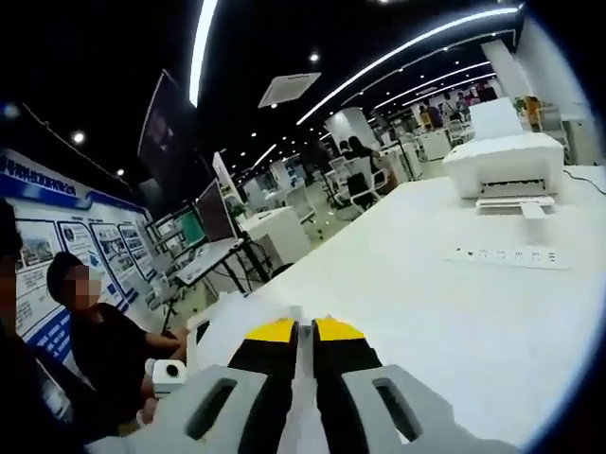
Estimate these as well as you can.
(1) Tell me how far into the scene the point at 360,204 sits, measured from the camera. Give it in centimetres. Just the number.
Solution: 203.7
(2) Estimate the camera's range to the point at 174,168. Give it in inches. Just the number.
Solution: 28.2
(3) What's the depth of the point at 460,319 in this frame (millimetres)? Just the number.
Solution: 201
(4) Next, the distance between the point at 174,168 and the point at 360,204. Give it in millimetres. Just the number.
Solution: 1761
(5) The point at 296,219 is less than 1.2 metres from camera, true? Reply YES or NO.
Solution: NO
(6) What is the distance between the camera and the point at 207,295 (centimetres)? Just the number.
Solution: 283.8
